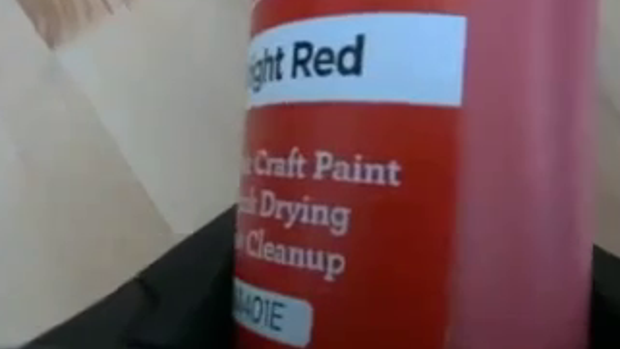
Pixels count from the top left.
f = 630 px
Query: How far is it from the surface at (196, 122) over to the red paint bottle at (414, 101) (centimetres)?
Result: 6.2 centimetres
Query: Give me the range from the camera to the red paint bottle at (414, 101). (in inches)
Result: 2.5 inches
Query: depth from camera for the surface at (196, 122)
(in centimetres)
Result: 11.6 centimetres
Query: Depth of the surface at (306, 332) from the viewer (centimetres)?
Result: 6.8 centimetres
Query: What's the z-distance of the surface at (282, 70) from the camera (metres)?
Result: 0.071 metres
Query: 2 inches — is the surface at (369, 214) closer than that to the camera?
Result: No
